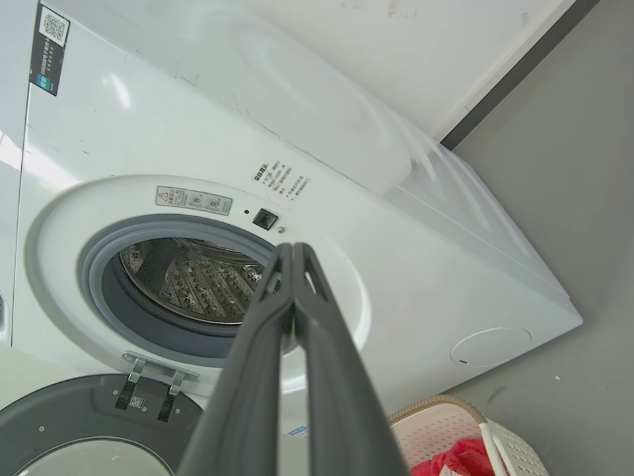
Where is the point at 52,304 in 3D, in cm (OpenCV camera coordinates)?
(-40.3, 10.2, 46.0)

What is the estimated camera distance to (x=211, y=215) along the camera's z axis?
35.9 cm

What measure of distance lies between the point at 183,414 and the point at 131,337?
17.2cm

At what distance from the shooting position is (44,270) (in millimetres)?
414

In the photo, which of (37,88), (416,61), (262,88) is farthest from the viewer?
(416,61)

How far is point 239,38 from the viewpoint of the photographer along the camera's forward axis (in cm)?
42.1

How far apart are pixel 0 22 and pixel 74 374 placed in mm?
579

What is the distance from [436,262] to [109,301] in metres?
0.467

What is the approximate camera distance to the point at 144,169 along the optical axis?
0.977 feet

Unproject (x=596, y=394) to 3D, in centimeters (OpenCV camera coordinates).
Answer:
(36.8, 20.6, 44.8)

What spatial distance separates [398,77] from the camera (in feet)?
2.665

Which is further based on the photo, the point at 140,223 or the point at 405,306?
the point at 405,306

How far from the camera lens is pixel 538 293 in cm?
43.3

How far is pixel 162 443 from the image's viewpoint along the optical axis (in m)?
0.537

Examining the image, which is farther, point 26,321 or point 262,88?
point 26,321

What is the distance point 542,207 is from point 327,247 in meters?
0.479

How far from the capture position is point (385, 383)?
573 mm

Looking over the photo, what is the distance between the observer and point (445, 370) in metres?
0.551

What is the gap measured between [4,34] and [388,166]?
391 millimetres

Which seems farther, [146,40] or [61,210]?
[61,210]

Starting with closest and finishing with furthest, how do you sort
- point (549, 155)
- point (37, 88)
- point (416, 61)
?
point (37, 88) < point (549, 155) < point (416, 61)

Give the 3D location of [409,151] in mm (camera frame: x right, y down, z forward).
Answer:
(154, -148, 565)

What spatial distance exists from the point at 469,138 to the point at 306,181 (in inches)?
29.58
